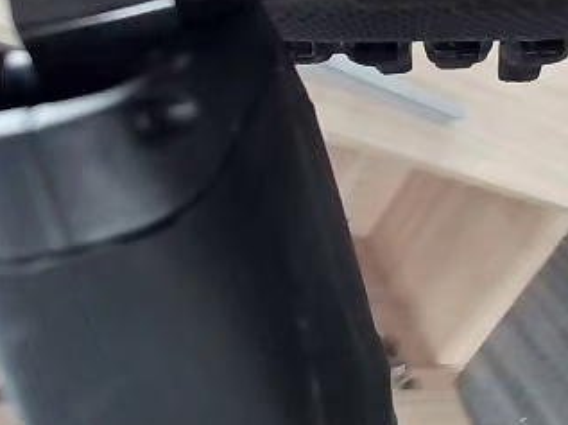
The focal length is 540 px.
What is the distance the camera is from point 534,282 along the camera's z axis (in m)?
0.909

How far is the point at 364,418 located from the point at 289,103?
3.6 centimetres

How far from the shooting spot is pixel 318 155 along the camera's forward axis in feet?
0.199

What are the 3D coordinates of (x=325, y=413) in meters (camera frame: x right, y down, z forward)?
(0.004, 0.021, 0.057)

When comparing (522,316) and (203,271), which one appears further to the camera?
(522,316)

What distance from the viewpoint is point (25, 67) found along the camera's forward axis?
5.3 centimetres

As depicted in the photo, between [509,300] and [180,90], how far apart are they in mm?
1010

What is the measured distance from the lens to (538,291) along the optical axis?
901 millimetres

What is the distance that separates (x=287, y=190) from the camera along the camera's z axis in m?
0.055

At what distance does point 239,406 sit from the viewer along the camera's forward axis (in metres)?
0.052

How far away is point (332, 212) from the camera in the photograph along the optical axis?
0.062 metres

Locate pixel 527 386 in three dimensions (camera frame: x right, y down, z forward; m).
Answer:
(0.411, 0.297, 0.882)

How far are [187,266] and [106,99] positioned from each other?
0.049 ft

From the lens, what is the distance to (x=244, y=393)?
5.2 cm

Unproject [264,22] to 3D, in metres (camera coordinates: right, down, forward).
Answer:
(-0.002, -0.020, 0.058)

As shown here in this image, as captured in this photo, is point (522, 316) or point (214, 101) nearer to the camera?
point (214, 101)

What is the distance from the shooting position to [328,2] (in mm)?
63
